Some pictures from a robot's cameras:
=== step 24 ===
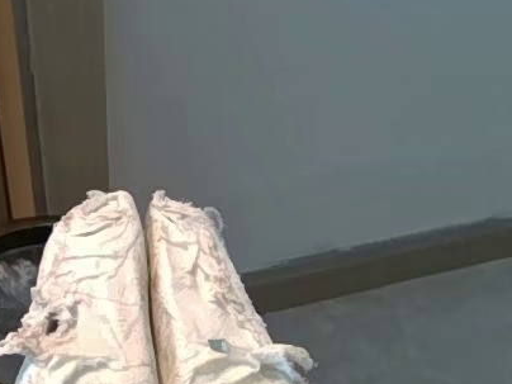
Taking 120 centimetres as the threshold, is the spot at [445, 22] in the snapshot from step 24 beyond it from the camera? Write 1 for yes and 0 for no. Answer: 0
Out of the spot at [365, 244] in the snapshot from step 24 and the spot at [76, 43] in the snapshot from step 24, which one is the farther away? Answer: The spot at [365, 244] in the snapshot from step 24 lies farther out.
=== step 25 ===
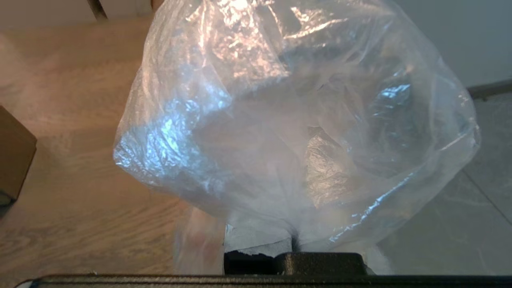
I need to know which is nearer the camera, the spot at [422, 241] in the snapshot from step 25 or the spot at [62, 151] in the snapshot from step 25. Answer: The closer one is the spot at [422, 241] in the snapshot from step 25.
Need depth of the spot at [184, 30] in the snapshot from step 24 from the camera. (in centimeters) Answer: Roughly 76.7 centimetres.
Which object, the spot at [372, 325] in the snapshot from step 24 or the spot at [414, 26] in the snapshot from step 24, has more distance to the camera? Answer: That would be the spot at [372, 325] in the snapshot from step 24.
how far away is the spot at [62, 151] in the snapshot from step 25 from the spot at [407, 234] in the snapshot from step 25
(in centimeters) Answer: Straight line: 125.0 centimetres.
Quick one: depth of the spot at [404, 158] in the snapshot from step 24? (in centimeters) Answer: The spot at [404, 158] in the snapshot from step 24 sits about 102.0 centimetres away.
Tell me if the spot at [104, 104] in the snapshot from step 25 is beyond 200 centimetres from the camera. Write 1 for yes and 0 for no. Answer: 0
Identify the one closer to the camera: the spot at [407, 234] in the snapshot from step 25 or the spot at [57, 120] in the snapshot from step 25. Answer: The closer one is the spot at [407, 234] in the snapshot from step 25.
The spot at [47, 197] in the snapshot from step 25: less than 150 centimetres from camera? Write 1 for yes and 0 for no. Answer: 1
